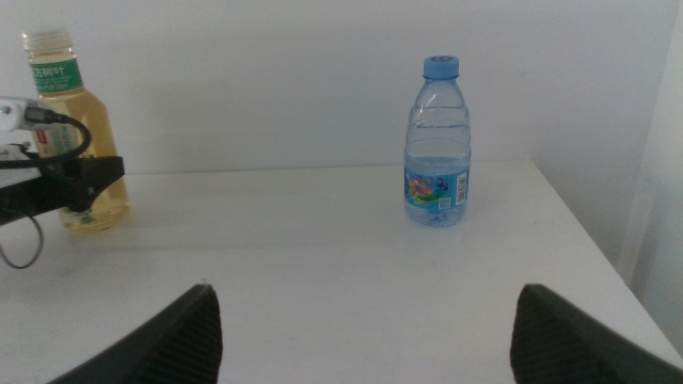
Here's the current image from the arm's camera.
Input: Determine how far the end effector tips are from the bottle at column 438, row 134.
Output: 363 mm.
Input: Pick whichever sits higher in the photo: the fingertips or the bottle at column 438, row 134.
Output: The bottle at column 438, row 134.
